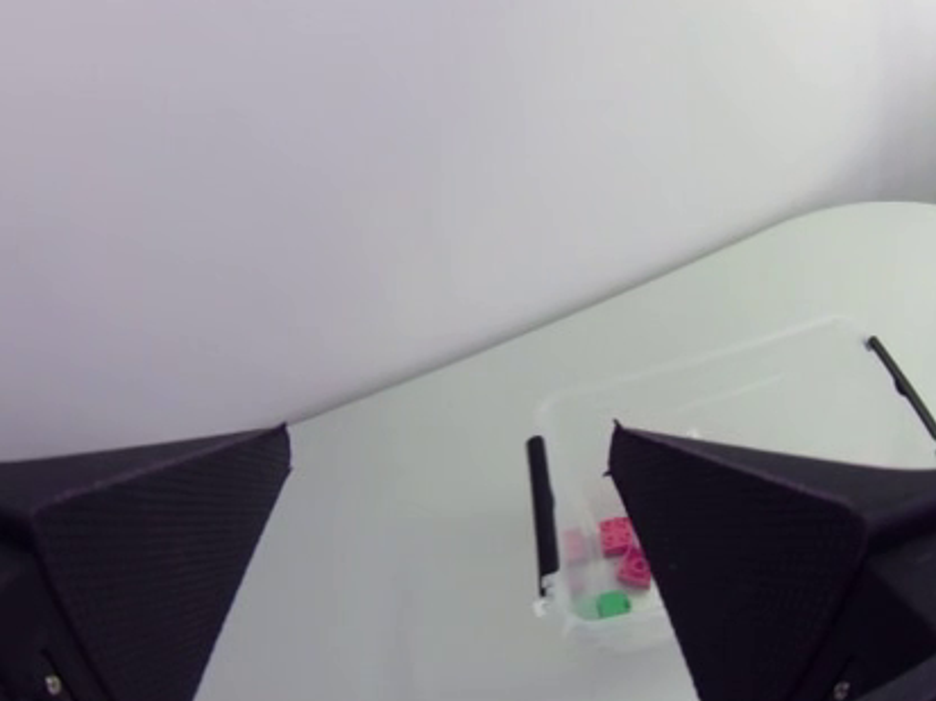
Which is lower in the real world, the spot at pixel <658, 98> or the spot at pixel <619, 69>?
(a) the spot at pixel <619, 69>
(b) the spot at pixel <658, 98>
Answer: (b)
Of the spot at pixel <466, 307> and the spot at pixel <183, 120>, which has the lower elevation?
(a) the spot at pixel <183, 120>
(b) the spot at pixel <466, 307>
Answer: (b)
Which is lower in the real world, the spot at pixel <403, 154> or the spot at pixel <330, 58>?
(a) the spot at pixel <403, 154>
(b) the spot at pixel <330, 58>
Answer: (a)
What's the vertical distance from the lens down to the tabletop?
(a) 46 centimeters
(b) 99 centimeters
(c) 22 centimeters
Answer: (a)
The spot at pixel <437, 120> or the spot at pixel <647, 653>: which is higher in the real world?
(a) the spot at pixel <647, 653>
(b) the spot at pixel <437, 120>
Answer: (b)
